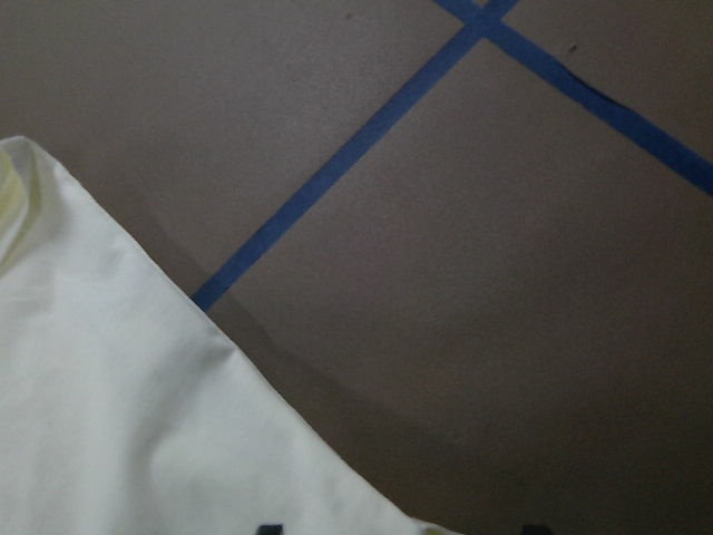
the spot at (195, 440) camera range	20 centimetres
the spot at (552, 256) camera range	19 centimetres
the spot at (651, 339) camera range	17 centimetres
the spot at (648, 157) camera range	19 centimetres
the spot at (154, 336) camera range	21 centimetres
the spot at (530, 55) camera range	21 centimetres
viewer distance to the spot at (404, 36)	23 centimetres
